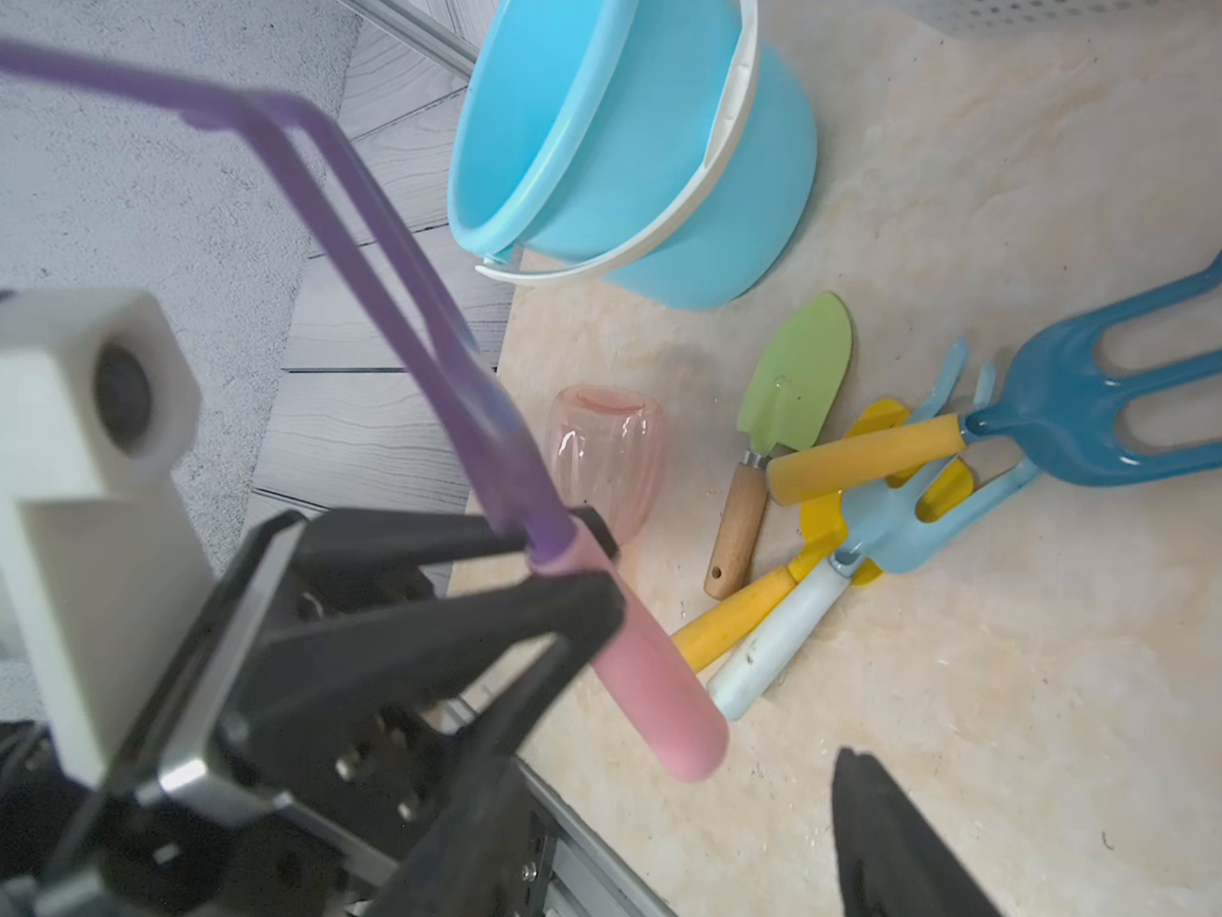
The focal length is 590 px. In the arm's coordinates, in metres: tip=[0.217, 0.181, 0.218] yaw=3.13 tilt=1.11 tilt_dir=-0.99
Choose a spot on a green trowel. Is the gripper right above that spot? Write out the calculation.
Green trowel: pixel (799, 380)
Going straight down, the gripper lands at: (1093, 720)
Offset right in the image ≈ -0.113 m
Offset up in the image ≈ 0.167 m
Image right, in the arm's axes = (cos(yaw), sin(yaw)) = (cos(3.13), sin(3.13)) = (-1.000, 0.012)
Image up, in the arm's axes = (-sin(yaw), cos(yaw)) = (-0.012, -1.000)
Move = offset right * image right + offset up * image up = -0.113 * (-1.000, 0.012) + 0.167 * (-0.012, -1.000) = (0.111, -0.168) m
New position = tip + move = (0.217, 0.181) + (0.111, -0.168) = (0.328, 0.013) m
Distance to move = sqrt(0.111^2 + (-0.168)^2) = 0.201 m
Lined up (within 0.02 m)? 0.201 >= 0.02, so no
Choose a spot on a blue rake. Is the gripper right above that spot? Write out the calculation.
Blue rake: pixel (1064, 408)
Going straight down, the gripper lands at: (1093, 720)
Offset right in the image ≈ 0.018 m (as if seen from straight overhead; perspective puts the point's pixel left of the landing spot)
Offset up in the image ≈ 0.107 m
Image right, in the arm's axes = (cos(yaw), sin(yaw)) = (cos(3.13), sin(3.13)) = (-1.000, 0.012)
Image up, in the arm's axes = (-sin(yaw), cos(yaw)) = (-0.012, -1.000)
Move = offset right * image right + offset up * image up = 0.018 * (-1.000, 0.012) + 0.107 * (-0.012, -1.000) = (-0.019, -0.107) m
New position = tip + move = (0.217, 0.181) + (-0.019, -0.107) = (0.198, 0.074) m
Distance to move = sqrt((-0.019)^2 + (-0.107)^2) = 0.109 m
Lined up (within 0.02 m)? 0.109 >= 0.02, so no
